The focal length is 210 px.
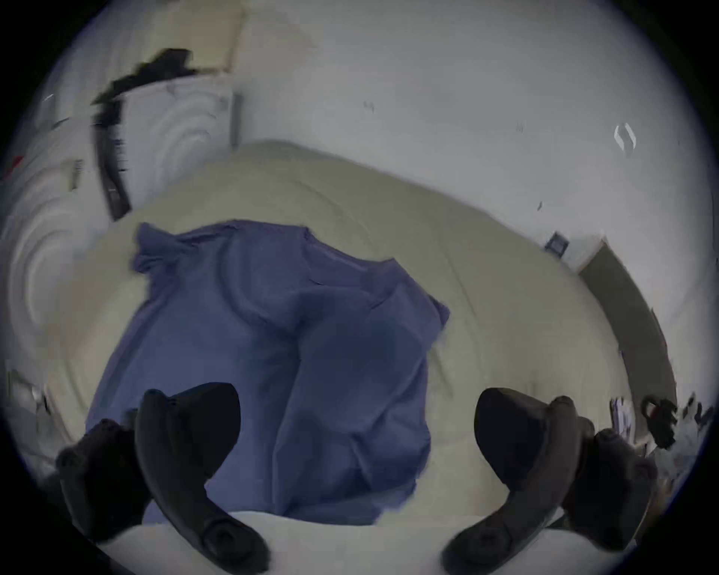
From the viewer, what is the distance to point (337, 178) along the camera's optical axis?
607 mm

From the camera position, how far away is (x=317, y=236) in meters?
0.39

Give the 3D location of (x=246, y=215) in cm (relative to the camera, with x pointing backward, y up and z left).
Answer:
(-38.0, 15.0, 23.3)

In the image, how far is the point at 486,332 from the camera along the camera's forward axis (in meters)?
0.35

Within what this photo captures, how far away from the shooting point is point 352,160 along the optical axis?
865mm

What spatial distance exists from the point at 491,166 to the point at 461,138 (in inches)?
7.61

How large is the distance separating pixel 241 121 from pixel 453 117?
1.01 meters

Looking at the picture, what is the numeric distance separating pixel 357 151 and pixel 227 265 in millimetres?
821

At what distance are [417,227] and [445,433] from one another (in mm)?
459

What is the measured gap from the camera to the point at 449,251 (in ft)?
1.60

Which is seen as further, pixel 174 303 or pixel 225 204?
pixel 225 204

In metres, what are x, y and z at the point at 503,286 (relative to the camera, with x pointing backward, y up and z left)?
(-0.465, 0.004, -0.368)

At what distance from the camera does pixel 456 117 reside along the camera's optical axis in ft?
2.08

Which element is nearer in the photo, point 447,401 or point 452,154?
point 447,401

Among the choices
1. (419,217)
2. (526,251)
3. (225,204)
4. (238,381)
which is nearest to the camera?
(238,381)

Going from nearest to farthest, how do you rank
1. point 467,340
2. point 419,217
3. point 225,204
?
point 467,340 < point 225,204 < point 419,217

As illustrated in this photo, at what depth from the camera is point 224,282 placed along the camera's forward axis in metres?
0.27

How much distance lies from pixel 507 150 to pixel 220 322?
115.2 cm

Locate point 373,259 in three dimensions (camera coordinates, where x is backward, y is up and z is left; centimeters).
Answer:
(-38.5, 5.2, -2.5)

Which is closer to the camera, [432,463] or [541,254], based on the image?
[432,463]

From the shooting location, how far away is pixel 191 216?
33.9cm

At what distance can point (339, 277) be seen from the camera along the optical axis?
1.027ft

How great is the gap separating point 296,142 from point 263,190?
0.59m
